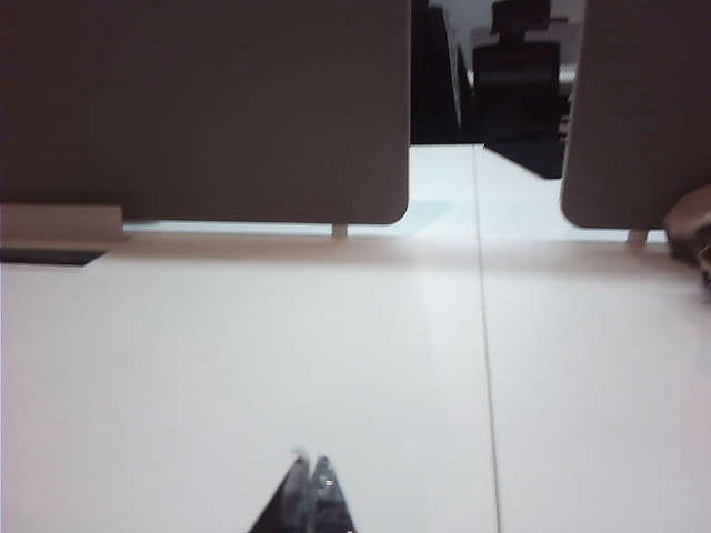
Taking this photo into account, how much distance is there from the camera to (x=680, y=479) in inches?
12.35

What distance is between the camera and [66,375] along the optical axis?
0.442m

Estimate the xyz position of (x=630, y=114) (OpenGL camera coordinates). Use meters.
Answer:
(0.312, 0.174, -0.589)

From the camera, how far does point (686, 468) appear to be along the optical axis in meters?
0.322

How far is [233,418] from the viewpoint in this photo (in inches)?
15.04

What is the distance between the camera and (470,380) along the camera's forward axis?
41.5 centimetres

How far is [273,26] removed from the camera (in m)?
0.626

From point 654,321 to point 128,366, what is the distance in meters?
0.495

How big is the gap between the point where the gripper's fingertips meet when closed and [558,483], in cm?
27.3

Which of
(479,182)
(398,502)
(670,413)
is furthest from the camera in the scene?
(479,182)

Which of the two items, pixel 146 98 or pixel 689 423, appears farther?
pixel 146 98

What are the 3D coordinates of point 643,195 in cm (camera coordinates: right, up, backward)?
(34.6, 8.5, -62.4)

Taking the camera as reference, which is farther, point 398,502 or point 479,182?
point 479,182

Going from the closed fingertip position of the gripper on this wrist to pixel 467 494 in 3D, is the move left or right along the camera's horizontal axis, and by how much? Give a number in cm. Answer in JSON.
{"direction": "right", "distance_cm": 7.3}

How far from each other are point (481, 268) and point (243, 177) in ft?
1.159

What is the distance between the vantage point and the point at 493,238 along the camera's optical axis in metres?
0.720

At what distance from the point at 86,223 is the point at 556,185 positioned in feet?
2.677

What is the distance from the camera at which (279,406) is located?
391 millimetres

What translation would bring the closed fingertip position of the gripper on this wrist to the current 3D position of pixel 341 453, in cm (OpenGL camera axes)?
(-0.5, -9.1, -24.8)

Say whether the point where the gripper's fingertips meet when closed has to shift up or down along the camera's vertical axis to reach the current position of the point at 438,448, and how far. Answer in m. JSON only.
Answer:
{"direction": "down", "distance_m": 0.088}

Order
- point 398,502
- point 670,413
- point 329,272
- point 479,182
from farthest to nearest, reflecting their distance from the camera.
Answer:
point 479,182
point 329,272
point 670,413
point 398,502

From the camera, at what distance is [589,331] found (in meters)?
0.480

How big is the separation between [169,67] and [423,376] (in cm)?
53.0

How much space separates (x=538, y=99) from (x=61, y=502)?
10.987 ft

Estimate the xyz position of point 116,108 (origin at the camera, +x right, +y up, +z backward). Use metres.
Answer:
(-0.342, 0.218, -0.706)

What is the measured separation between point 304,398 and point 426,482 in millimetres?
122

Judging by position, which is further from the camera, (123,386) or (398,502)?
(123,386)
